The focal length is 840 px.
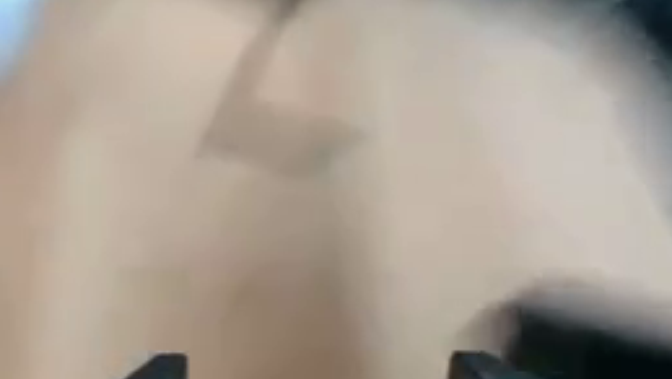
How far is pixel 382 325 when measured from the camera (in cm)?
48.7

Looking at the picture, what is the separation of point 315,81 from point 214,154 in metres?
0.127

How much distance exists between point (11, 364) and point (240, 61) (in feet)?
0.960

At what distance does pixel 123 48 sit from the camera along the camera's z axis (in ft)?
1.785

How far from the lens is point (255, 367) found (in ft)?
1.400

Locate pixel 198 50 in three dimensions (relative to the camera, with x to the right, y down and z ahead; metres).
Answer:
(-0.096, -0.095, 0.577)

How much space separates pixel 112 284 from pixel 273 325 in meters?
0.090

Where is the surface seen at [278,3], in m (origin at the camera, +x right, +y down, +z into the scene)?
(-0.047, -0.143, 0.659)

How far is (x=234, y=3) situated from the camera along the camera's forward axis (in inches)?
24.90

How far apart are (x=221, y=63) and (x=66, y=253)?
0.682 ft

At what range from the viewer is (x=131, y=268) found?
43.2cm

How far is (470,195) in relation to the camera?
599mm

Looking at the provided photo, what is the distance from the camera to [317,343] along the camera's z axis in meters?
0.456

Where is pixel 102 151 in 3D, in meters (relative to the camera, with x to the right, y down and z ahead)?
(-0.136, -0.022, 0.476)

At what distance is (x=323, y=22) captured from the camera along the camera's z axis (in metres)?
0.670

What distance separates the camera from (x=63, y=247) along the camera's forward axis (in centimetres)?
42.1
